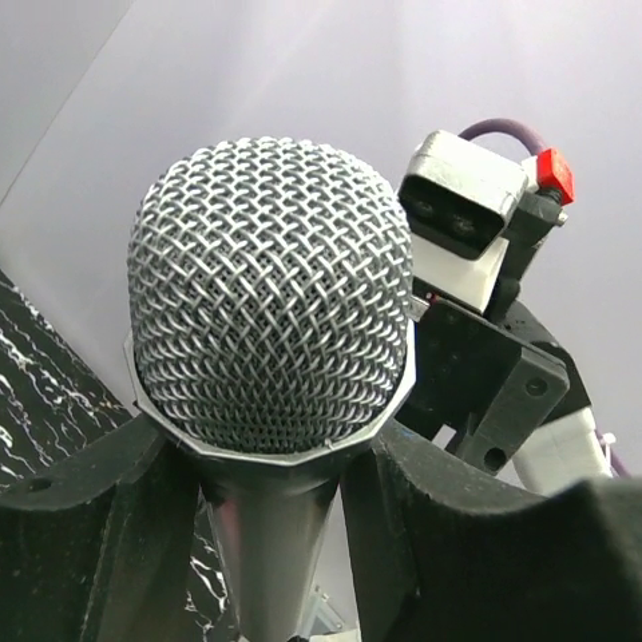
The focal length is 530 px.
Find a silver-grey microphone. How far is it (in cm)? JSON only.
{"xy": [269, 248], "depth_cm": 7.2}
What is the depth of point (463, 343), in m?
0.225
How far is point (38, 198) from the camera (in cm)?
85.2
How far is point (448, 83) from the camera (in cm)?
61.3
